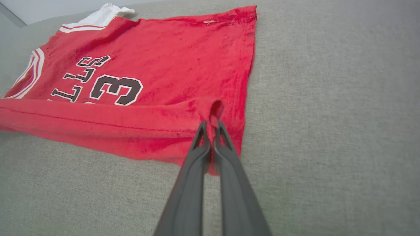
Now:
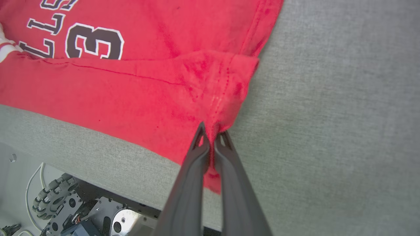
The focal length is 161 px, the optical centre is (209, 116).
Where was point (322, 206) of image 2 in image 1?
out of view
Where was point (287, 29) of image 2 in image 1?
[252, 130]
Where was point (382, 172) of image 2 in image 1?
out of view
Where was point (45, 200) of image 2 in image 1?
out of view
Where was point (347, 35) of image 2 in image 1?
[298, 135]
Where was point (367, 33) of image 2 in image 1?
[313, 132]
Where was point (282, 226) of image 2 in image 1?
out of view
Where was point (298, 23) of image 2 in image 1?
[259, 126]
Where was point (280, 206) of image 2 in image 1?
out of view
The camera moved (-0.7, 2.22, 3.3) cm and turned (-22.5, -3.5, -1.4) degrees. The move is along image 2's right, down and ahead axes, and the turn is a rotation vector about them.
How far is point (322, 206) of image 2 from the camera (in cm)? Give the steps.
In image 1: out of view, so can't triangulate
Depth ≈ 12.8 cm
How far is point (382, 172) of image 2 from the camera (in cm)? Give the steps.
In image 1: out of view, so can't triangulate
Depth ≈ 11.7 cm
